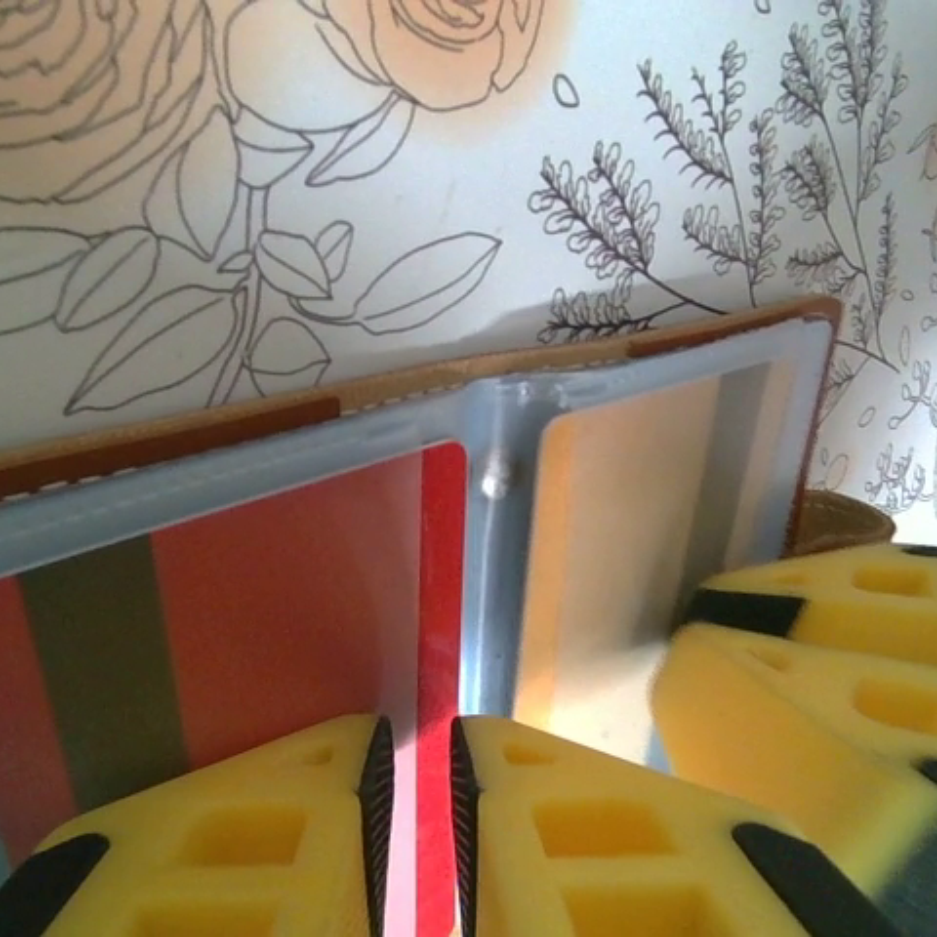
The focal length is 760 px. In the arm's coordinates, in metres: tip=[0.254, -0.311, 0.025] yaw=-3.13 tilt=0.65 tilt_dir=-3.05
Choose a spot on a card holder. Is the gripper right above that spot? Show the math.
Card holder: pixel (4, 668)
Spot straight below the gripper: (408, 737)
Offset right in the image ≈ -0.041 m
Offset up in the image ≈ 0.029 m
Image right, in the arm's axes = (cos(yaw), sin(yaw)) = (cos(-3.13), sin(-3.13)) = (-1.000, -0.012)
Image up, in the arm's axes = (-sin(yaw), cos(yaw)) = (0.012, -1.000)
Move = offset right * image right + offset up * image up = -0.041 * (-1.000, -0.012) + 0.029 * (0.012, -1.000) = (0.041, -0.029) m
Goal = tip + move = (0.254, -0.311) + (0.041, -0.029) = (0.295, -0.340) m
Length of the move = sqrt(0.041^2 + (-0.029)^2) = 0.050 m
Lined up (within 0.02 m)? 0.050 >= 0.02, so no
